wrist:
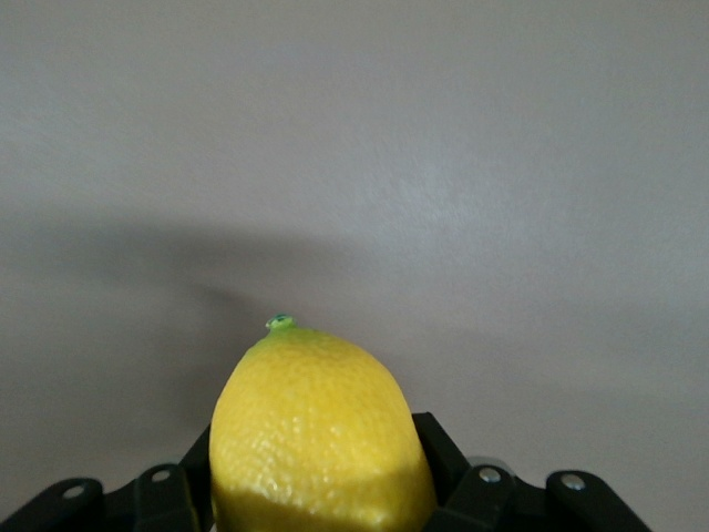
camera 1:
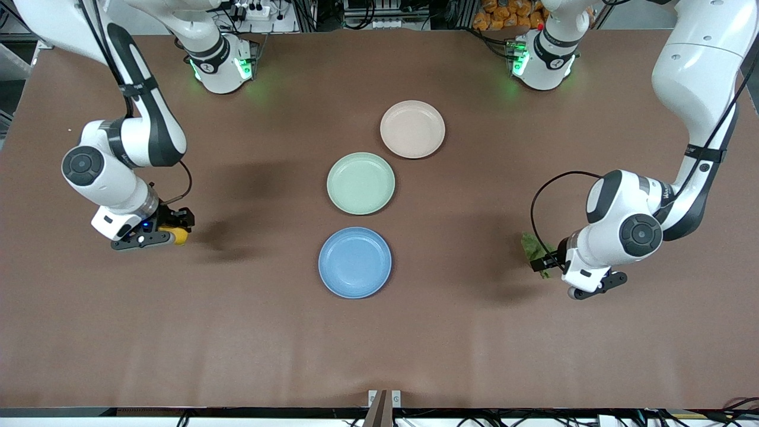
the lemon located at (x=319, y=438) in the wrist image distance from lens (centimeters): 10.3
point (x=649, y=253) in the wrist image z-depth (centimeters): 23.5
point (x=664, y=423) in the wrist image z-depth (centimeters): 24.6
